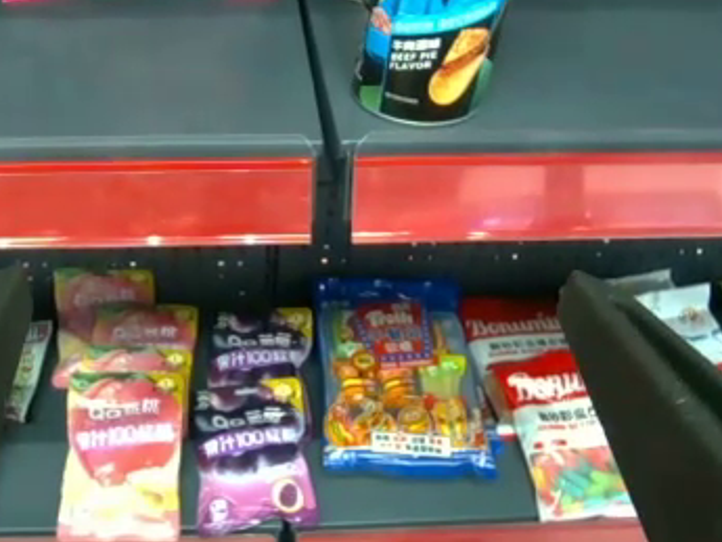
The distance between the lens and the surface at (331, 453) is 647mm.
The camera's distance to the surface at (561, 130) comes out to 352mm.
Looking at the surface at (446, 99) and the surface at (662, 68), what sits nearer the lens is the surface at (446, 99).
